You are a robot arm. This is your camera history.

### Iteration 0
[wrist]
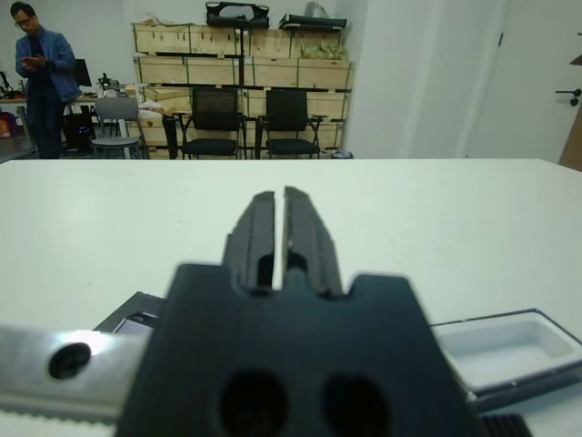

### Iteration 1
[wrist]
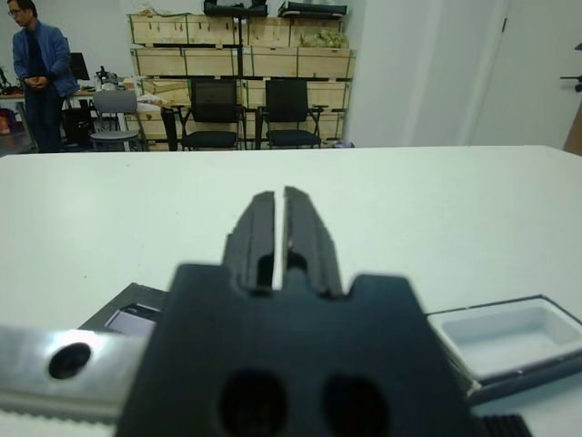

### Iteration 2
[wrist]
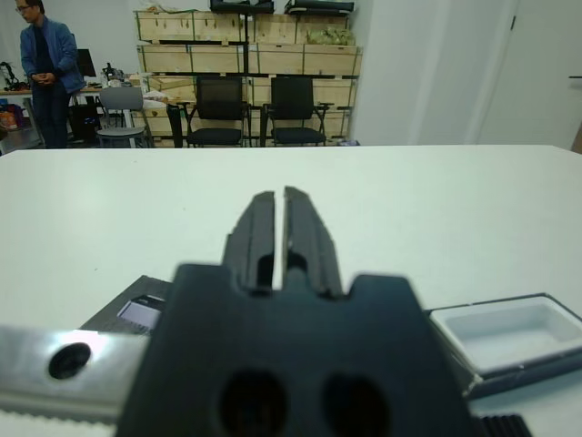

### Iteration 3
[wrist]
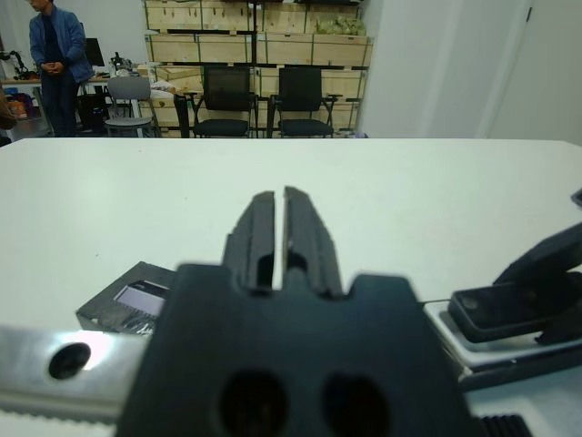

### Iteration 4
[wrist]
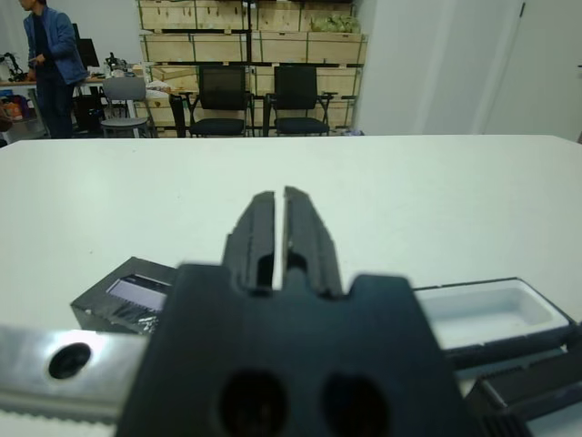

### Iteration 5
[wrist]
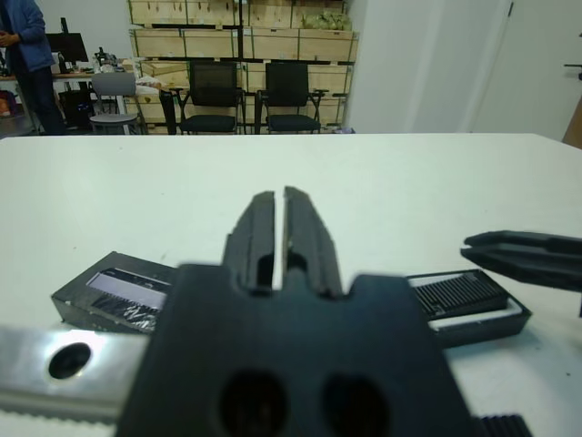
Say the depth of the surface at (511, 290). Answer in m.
0.22 metres.
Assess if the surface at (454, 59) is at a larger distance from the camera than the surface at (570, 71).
Yes.
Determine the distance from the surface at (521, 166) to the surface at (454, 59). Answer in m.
2.47 metres.
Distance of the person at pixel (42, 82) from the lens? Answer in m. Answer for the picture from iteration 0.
2.03 metres.
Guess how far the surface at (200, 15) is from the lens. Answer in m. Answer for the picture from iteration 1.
2.43 metres.
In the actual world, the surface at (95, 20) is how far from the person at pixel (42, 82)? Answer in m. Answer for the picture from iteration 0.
1.37 metres.
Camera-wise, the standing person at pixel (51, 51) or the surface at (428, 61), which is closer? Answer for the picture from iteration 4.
The standing person at pixel (51, 51).
